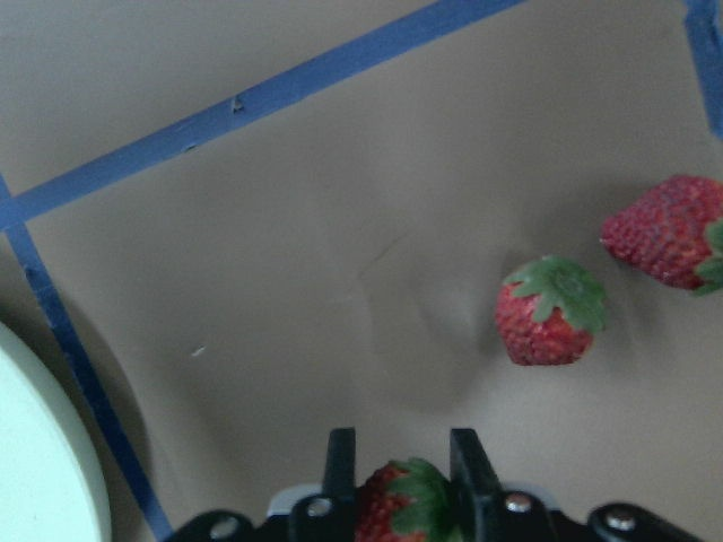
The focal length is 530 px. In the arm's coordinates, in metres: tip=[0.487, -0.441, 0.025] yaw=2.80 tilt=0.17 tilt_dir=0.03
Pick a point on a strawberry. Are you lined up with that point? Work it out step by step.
Strawberry: pixel (669, 234)
Going straight down, the gripper lands at: (403, 461)
Offset right in the picture ~ 0.070 m
Offset up in the picture ~ 0.069 m
Picture right, in the arm's axes = (cos(yaw), sin(yaw)) = (cos(2.80), sin(2.80)) = (-0.942, 0.335)
Picture up, in the arm's axes = (-sin(yaw), cos(yaw)) = (-0.335, -0.942)
Move = offset right * picture right + offset up * picture up = 0.070 * (-0.942, 0.335) + 0.069 * (-0.335, -0.942) = (-0.089, -0.042) m
New position = tip + move = (0.487, -0.441) + (-0.089, -0.042) = (0.398, -0.483) m
Distance to move = sqrt((-0.089)**2 + (-0.042)**2) = 0.098 m
Lined up (within 0.02 m)? 0.098 >= 0.02, so no
